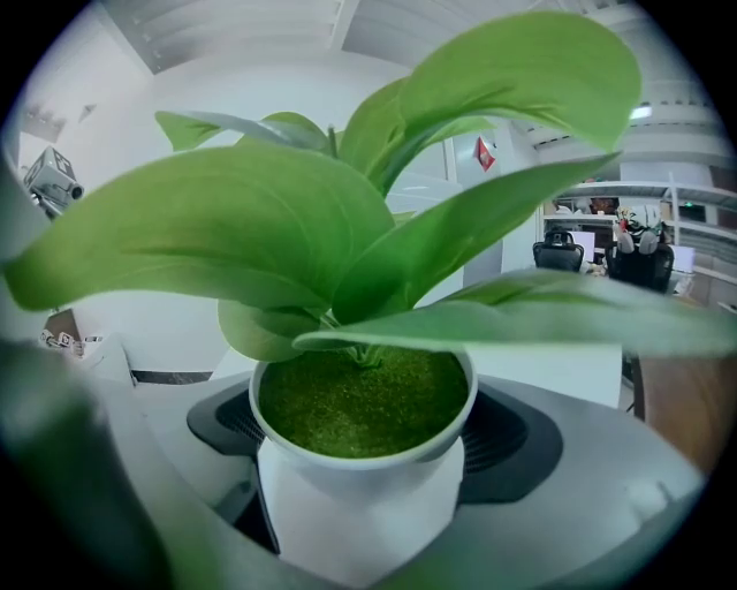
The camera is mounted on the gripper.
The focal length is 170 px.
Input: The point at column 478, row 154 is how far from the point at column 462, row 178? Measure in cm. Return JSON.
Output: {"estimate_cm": 22.5}
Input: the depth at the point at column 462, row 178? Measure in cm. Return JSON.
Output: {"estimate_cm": 60.7}
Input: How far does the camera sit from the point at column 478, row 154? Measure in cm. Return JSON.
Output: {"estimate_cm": 62.6}
